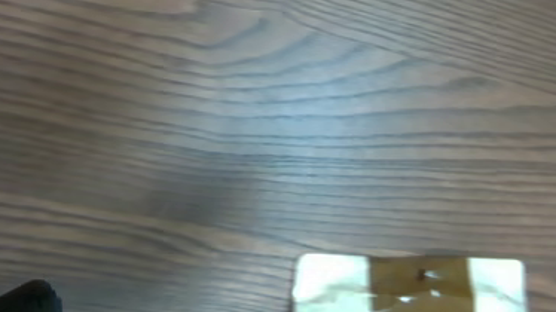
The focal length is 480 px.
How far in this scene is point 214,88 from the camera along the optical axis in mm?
273

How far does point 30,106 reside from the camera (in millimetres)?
255

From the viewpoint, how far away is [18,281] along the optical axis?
0.259 metres

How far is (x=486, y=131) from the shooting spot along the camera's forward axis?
1.005 feet

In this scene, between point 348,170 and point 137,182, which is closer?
point 137,182

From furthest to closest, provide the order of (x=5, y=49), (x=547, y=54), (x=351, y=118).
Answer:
1. (x=547, y=54)
2. (x=351, y=118)
3. (x=5, y=49)

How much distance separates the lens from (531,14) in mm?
309

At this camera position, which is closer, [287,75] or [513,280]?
[287,75]

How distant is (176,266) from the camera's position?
0.897 feet

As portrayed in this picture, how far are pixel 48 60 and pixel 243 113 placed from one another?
105 mm

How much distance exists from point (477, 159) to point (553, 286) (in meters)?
0.106

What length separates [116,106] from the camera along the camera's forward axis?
0.864 ft

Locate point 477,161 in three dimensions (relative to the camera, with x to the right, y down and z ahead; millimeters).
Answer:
(130, 3, 306)

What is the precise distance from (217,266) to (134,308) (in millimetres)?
49

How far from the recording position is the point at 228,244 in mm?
278

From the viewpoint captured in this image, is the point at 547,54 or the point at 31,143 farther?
the point at 547,54

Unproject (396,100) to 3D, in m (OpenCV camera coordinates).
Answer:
(0.073, -0.034, 0.293)

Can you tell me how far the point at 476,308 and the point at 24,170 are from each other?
10.64 inches

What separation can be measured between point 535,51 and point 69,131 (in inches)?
11.51

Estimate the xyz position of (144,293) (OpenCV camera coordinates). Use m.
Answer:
(-0.072, 0.075, 0.271)

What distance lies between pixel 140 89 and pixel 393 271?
18.1cm

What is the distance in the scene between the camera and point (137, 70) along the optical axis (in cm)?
26.4

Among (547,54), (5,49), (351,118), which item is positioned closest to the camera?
(5,49)
